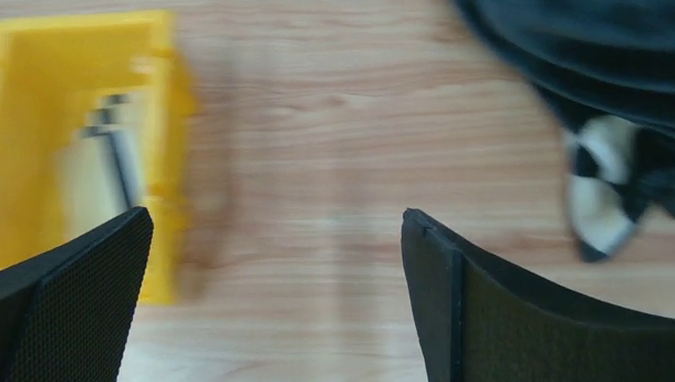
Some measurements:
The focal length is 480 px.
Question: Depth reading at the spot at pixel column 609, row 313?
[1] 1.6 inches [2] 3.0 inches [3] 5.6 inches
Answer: 2

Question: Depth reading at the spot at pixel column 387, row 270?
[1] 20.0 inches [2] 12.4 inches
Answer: 2

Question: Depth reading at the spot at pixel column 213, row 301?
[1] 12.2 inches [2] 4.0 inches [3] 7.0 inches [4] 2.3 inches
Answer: 1

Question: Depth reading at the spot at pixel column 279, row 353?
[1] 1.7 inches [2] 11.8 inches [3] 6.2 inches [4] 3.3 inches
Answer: 2

